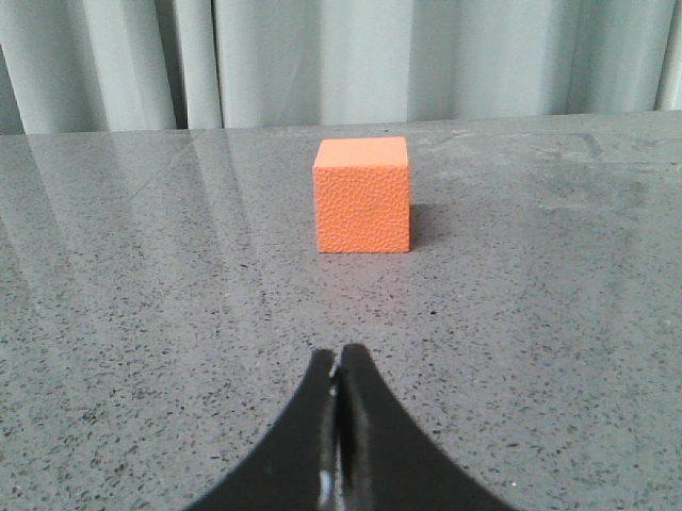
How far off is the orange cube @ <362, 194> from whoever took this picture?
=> Roughly 0.324m.
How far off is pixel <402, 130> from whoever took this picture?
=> Roughly 0.611m.
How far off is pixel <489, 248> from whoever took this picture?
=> Roughly 0.340m.
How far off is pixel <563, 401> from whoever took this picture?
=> Roughly 0.218m.
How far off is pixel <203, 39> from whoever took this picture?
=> Roughly 0.613m.
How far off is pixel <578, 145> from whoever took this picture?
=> Roughly 0.525m.
